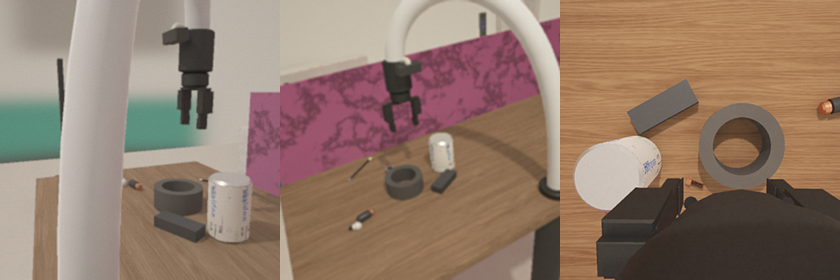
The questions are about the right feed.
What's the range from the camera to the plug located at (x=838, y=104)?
32.1 centimeters

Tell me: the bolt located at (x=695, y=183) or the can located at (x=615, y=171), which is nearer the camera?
the can

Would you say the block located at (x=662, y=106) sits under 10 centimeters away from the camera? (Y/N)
N

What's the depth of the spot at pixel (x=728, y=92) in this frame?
34.5 centimeters

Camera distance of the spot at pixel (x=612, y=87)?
34.7 centimeters

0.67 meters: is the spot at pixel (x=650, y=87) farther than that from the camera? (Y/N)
N

